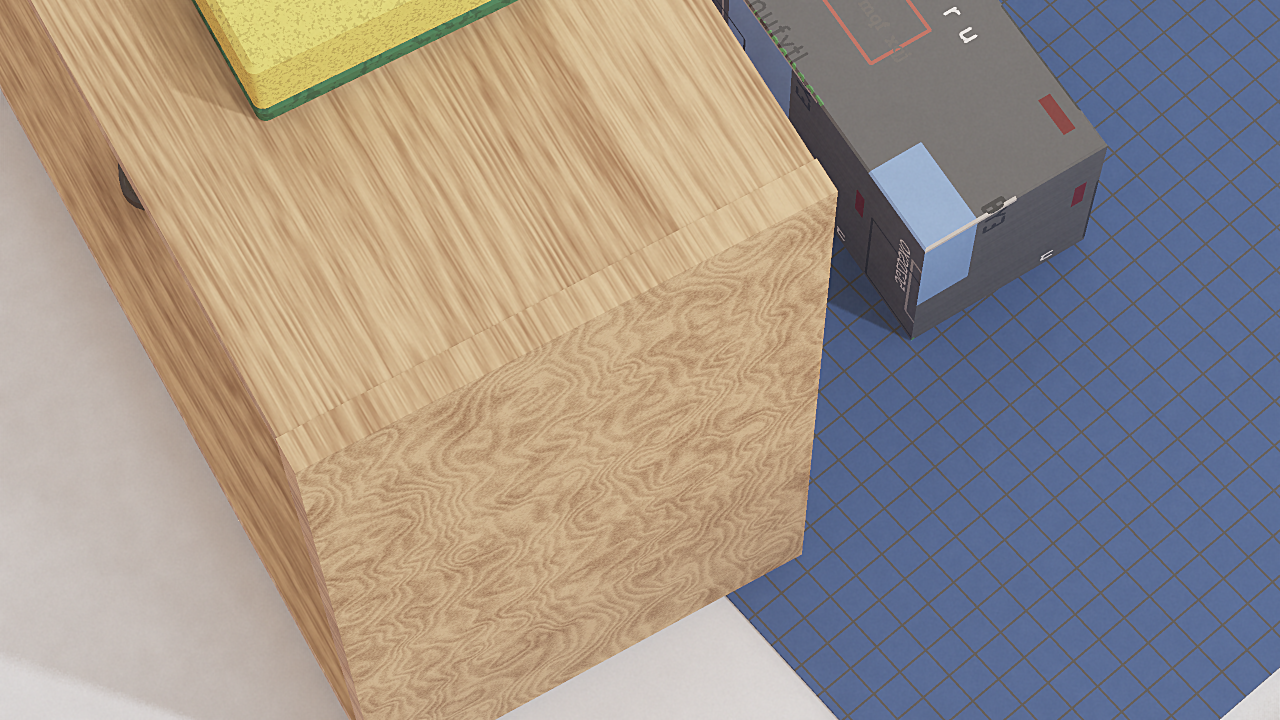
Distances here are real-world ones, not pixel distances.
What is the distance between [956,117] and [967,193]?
0.089ft

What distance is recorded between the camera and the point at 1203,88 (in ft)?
4.03

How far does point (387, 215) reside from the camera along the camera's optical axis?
90.7 cm

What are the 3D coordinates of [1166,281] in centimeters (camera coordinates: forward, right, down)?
(120.2, 17.8, -2.7)

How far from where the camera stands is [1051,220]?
3.843 ft

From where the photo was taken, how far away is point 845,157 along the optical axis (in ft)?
3.78

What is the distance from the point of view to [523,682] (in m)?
1.13

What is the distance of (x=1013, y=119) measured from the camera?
114.4 centimetres

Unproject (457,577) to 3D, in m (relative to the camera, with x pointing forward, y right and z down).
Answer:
(1.009, -0.052, 0.062)

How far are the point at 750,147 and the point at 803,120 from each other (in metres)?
0.26

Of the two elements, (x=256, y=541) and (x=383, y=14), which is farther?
(x=256, y=541)

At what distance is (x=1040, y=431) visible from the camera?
118.2cm

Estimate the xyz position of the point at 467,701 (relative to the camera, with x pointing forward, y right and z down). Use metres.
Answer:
(1.113, -0.054, 0.107)

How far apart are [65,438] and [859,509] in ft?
0.87

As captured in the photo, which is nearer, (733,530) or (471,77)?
(471,77)

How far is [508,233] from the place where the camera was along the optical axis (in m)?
0.91

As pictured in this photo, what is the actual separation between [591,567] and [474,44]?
202 mm

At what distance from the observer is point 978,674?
115.0 centimetres

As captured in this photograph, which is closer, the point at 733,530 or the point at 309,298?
the point at 309,298

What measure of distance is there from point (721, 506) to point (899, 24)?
0.598ft

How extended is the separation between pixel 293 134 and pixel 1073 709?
14.40 inches
